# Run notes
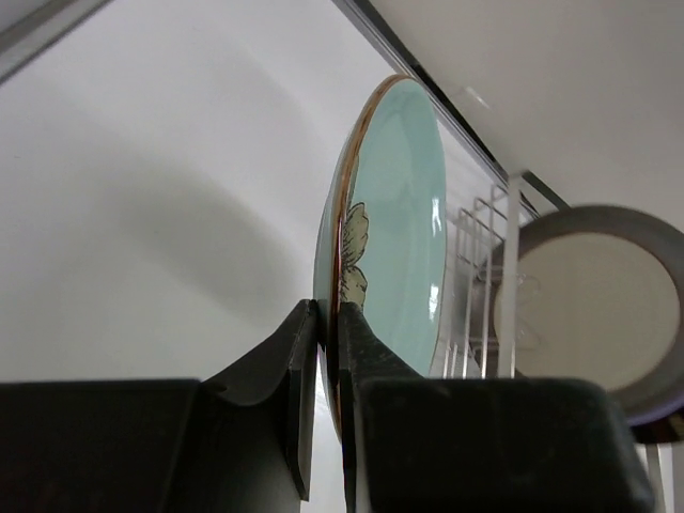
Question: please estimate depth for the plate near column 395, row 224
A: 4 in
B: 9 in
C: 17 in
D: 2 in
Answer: B

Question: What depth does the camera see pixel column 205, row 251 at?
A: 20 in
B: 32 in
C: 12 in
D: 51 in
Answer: C

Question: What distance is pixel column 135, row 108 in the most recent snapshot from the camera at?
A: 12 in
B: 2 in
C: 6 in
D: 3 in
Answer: A

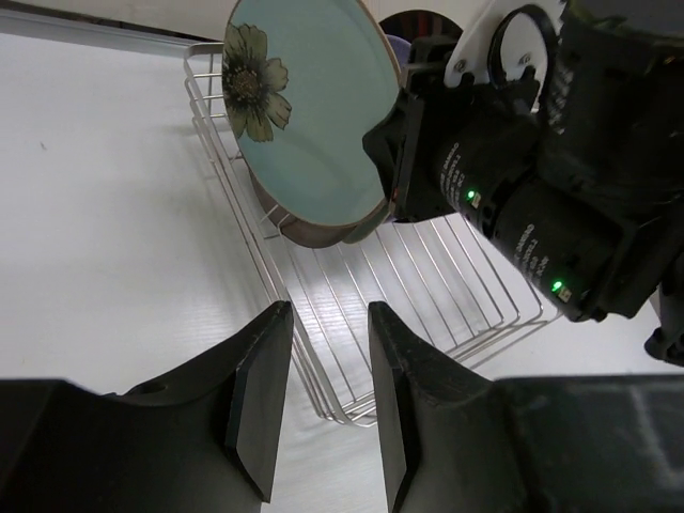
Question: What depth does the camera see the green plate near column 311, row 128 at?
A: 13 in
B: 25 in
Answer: A

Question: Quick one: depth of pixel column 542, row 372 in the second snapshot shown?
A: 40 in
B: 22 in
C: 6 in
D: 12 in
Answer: B

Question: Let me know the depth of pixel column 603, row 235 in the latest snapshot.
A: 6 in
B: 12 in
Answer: A

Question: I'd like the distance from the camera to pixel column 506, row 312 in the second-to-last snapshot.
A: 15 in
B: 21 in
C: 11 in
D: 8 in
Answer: A

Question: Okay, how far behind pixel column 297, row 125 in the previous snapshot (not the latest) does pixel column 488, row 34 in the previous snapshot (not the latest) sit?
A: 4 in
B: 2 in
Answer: A

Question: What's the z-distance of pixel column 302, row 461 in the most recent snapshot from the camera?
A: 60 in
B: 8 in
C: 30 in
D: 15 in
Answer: D

